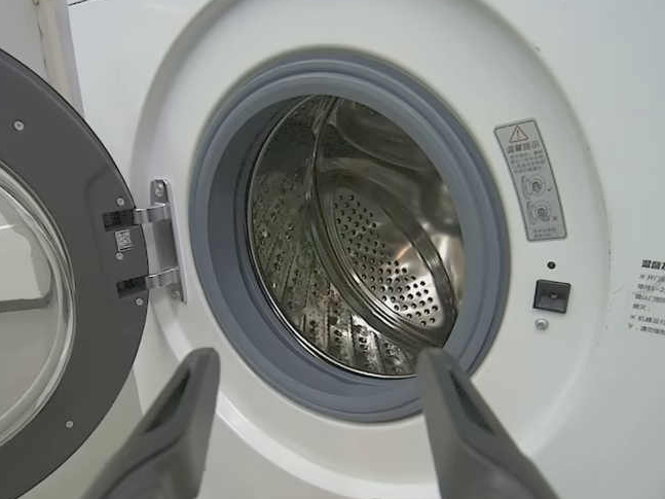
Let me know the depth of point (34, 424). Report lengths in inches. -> 18.2
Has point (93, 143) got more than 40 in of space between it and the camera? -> No
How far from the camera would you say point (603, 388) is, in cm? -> 33.4
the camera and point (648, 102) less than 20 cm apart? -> No
